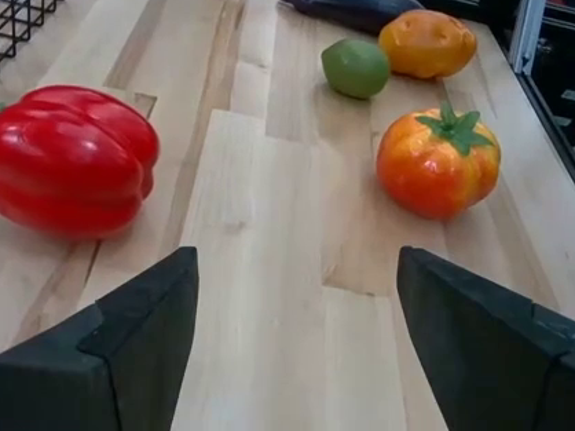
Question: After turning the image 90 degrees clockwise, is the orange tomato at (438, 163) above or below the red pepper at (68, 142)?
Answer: Below

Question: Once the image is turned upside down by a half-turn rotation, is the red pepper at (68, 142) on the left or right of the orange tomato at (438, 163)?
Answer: Right

